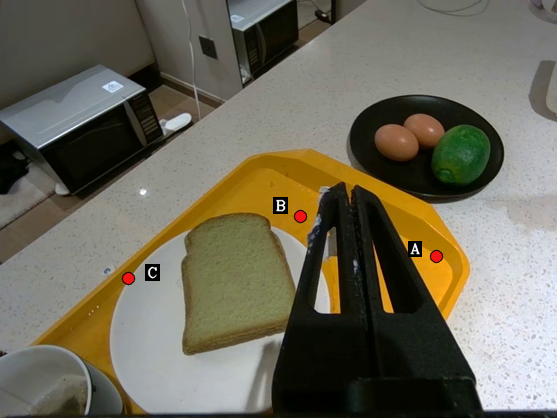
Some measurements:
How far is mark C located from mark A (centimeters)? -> 32.2 cm
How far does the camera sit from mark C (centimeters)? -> 39.6 cm
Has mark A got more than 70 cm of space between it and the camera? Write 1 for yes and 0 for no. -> 0
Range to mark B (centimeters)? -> 43.4 cm
